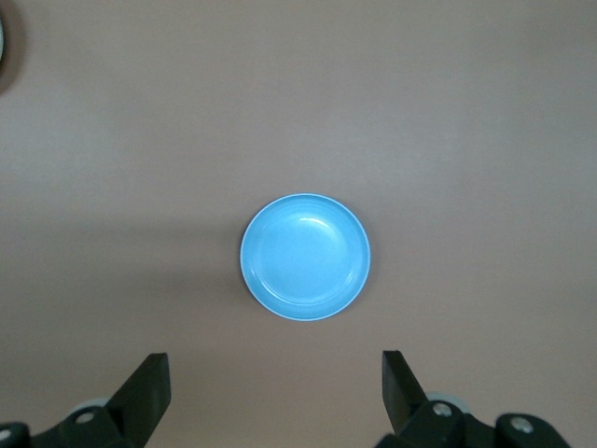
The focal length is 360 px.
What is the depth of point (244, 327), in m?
0.586
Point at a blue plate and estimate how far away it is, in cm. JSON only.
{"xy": [305, 252], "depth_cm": 57.0}
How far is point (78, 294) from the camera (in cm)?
58.4
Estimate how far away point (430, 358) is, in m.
0.587
